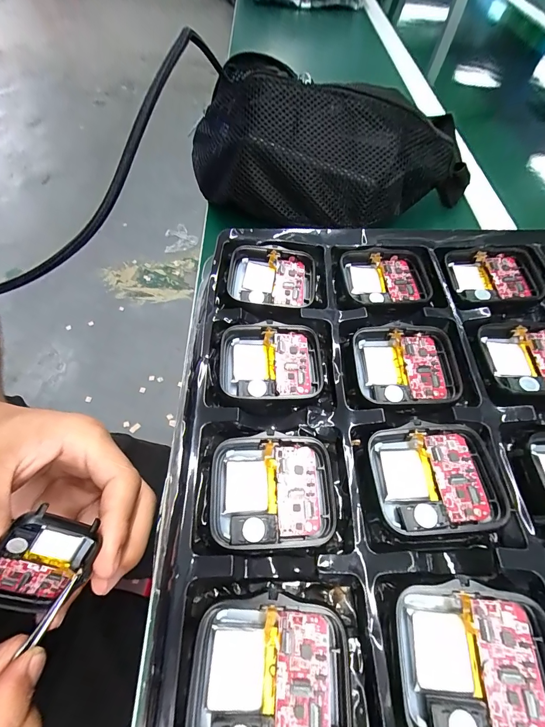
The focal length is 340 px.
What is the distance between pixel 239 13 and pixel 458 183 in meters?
0.739

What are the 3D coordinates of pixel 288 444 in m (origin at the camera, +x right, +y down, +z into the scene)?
(0.006, 0.031, 0.128)

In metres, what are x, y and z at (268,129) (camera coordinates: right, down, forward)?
(-0.003, -0.205, 0.297)

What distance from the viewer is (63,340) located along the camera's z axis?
3.595ft

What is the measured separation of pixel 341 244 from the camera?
0.605ft

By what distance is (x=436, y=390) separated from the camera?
14.2 cm

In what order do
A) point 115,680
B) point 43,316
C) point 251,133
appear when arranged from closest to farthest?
point 251,133 → point 115,680 → point 43,316

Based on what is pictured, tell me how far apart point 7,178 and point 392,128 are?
185.1cm

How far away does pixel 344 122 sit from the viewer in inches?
11.43

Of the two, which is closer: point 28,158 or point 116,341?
point 116,341

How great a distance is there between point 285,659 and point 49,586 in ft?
0.387

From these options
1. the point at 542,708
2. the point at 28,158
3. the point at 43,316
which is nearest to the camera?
the point at 542,708

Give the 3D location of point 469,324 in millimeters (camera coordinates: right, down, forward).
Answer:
(92, -18, 159)

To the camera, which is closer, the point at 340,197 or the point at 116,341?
the point at 340,197

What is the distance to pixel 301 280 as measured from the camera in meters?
0.173

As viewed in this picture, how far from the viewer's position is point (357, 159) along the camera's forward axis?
0.970 feet

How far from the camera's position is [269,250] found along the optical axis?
176 mm

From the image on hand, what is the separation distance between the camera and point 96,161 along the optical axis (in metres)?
1.641

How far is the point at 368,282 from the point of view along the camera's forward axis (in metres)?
0.176

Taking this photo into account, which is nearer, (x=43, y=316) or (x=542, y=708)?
(x=542, y=708)

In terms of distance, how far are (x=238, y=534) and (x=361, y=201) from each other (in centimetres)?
30.0

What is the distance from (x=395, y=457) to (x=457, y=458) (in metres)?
0.022
